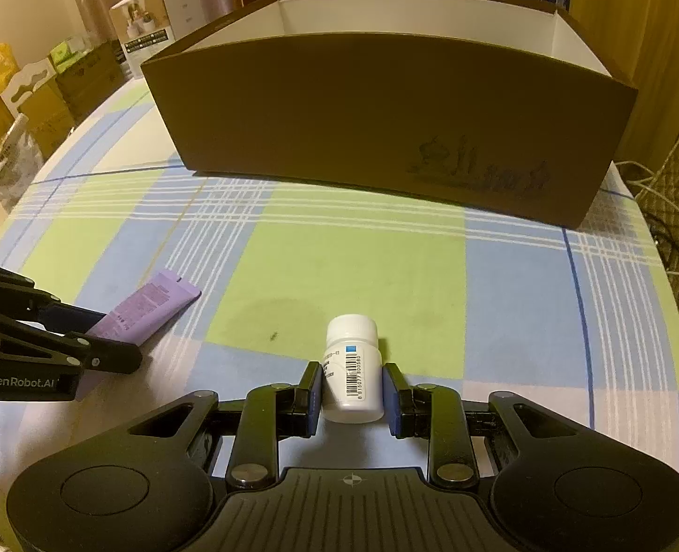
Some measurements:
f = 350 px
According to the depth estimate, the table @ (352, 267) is 8.4 inches from the camera.
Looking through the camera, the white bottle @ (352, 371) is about 5.1 inches away.
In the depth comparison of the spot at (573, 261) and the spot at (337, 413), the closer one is the spot at (337, 413).
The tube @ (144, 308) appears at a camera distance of 7.9 inches.
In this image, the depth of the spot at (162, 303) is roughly 8.2 inches.
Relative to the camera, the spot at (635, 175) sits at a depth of 23.9 inches.
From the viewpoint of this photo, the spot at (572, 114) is 5.7 inches away.
